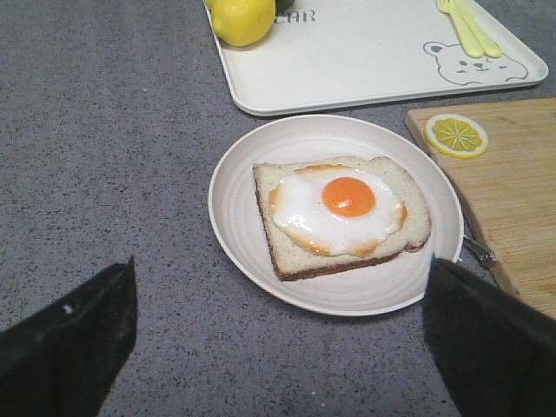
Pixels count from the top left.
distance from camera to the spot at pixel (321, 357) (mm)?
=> 280 mm
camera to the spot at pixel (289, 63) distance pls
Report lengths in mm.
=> 496 mm
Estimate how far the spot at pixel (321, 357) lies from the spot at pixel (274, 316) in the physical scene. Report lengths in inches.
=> 1.6 in
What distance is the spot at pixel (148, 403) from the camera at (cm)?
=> 25.5 cm
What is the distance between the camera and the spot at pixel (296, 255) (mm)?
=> 307 mm
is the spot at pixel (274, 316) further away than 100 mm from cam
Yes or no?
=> yes
